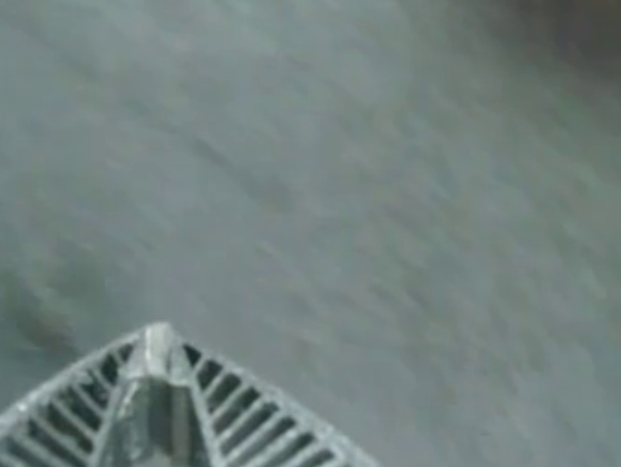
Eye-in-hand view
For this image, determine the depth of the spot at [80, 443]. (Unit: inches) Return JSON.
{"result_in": 4.1}
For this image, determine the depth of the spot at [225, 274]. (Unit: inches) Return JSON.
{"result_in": 9.4}
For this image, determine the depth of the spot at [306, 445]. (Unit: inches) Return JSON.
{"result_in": 4.1}
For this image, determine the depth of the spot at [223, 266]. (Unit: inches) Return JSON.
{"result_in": 9.4}
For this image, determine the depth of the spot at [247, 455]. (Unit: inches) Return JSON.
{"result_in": 4.0}
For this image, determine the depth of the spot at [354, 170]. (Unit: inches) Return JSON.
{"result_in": 10.1}
